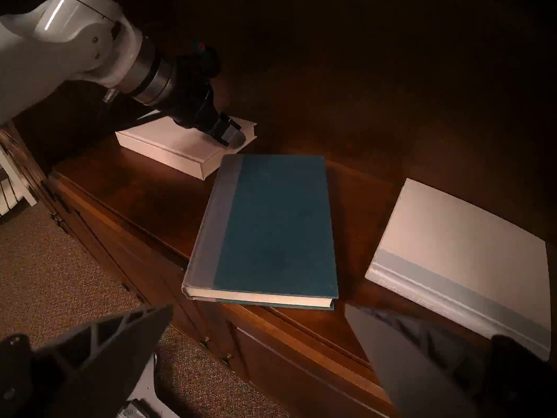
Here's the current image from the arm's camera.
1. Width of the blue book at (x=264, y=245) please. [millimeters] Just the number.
158
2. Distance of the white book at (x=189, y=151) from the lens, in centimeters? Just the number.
41.6
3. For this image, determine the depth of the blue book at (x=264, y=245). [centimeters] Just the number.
29.0
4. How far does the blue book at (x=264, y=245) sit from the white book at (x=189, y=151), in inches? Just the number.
9.2
